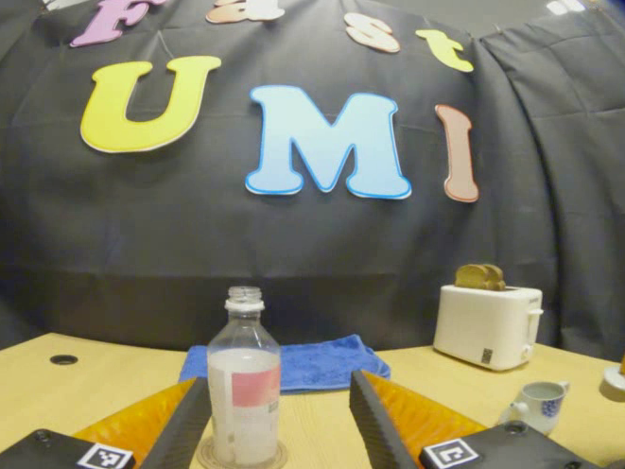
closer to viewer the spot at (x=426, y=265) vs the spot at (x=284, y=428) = spot at (x=284, y=428)
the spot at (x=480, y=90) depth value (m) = 0.87
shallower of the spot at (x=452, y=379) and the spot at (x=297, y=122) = spot at (x=452, y=379)
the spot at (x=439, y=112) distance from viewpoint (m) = 0.78
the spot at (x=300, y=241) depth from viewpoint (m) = 0.63
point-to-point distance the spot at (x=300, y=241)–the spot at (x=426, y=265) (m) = 0.32
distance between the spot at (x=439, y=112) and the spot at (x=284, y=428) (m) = 0.93
